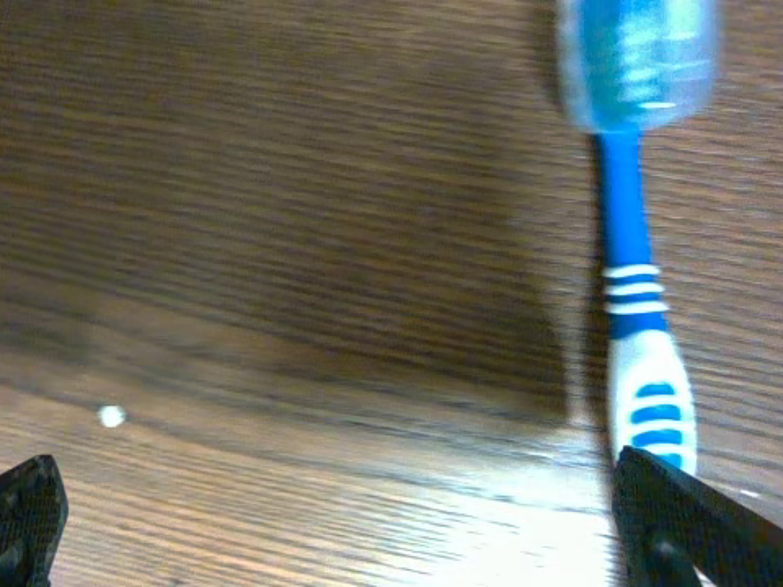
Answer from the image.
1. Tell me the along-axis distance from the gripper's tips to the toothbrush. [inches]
It's 0.8 inches.
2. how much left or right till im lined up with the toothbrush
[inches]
Something like 2.0 inches right.
